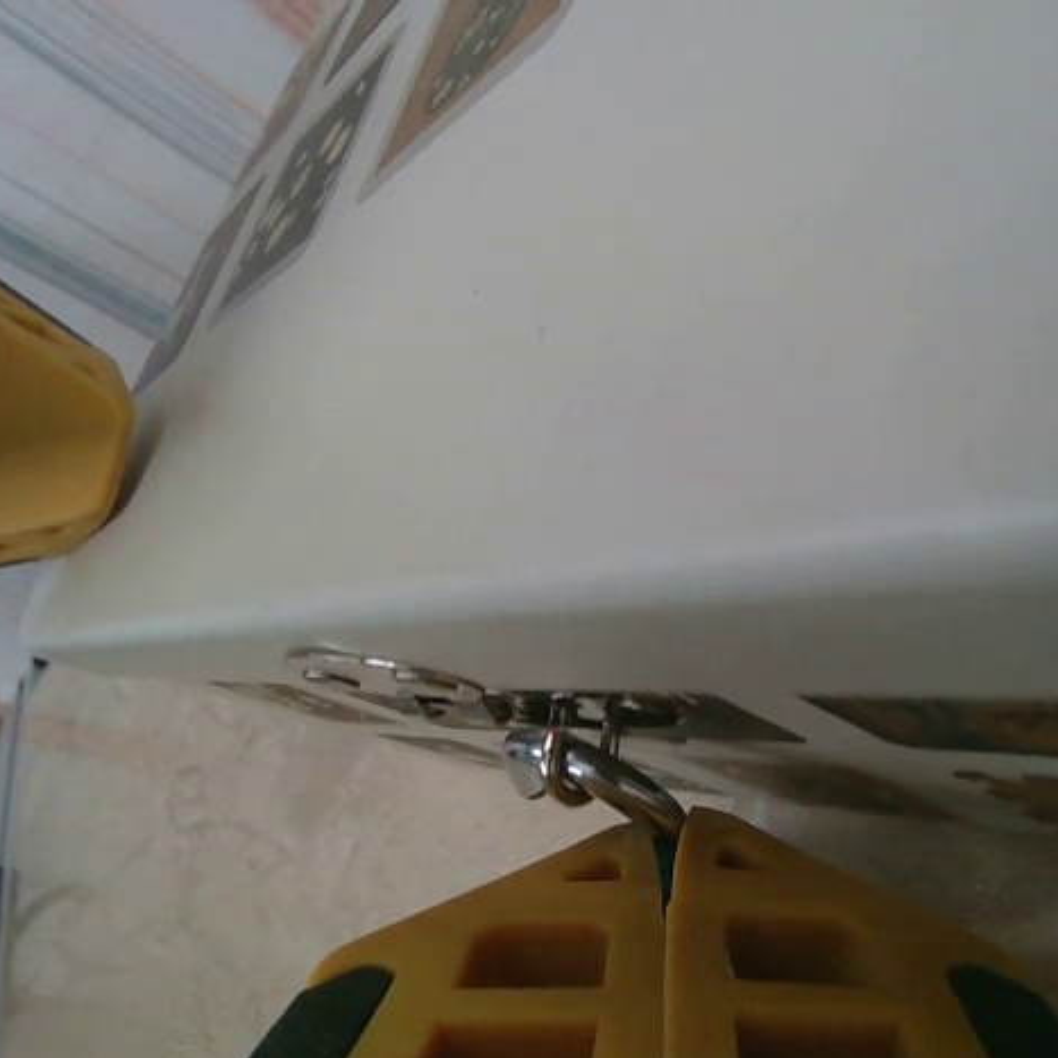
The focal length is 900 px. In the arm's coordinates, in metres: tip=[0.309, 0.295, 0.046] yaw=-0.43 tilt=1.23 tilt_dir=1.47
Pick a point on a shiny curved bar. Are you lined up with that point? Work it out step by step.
Shiny curved bar: at (612, 782)
Spot straight below the gripper: (669, 860)
Offset right in the image ≈ 0.004 m
Offset up in the image ≈ 0.004 m
Image right, in the arm's axes = (cos(yaw), sin(yaw)) = (cos(-0.43), sin(-0.43)) = (0.909, -0.417)
Image up, in the arm's axes = (-sin(yaw), cos(yaw)) = (0.417, 0.909)
Move = offset right × image right + offset up × image up = 0.004 × (0.909, -0.417) + 0.004 × (0.417, 0.909) = (0.005, 0.002) m
New position = tip + move = (0.309, 0.295) + (0.005, 0.002) = (0.314, 0.297) m
Distance to move = √(0.005² + 0.002²) = 0.005 m
Lined up (within 0.02 m)? 0.005 < 0.02, so yes
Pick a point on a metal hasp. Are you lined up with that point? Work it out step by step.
Metal hasp: at (399, 676)
Spot straight below the gripper: (669, 860)
Offset right in the image ≈ -0.005 m
Offset up in the image ≈ 0.011 m
Image right, in the arm's axes = (cos(yaw), sin(yaw)) = (cos(-0.43), sin(-0.43)) = (0.909, -0.417)
Image up, in the arm's axes = (-sin(yaw), cos(yaw)) = (0.417, 0.909)
Move = offset right × image right + offset up × image up = -0.005 × (0.909, -0.417) + 0.011 × (0.417, 0.909) = (0.000, 0.012) m
New position = tip + move = (0.309, 0.295) + (0.000, 0.012) = (0.309, 0.307) m
Distance to move = √(0.000² + 0.012²) = 0.012 m
Lined up (within 0.02 m)? 0.012 < 0.02, so yes
